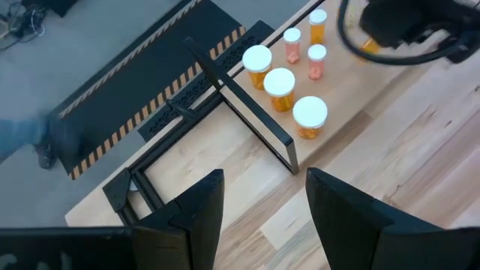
Are the gripper and the small pale bottle at (279,82) aligned to within 20 mm? True or false?
false
Are my fingertips within 150 mm of the round white cap at (310,111)? True or false?
false
How far must you still advance to be level with the small pale bottle at (279,82) in millimetres? Answer in a sentence.
To be level with the small pale bottle at (279,82), the gripper must still advance 260 mm.
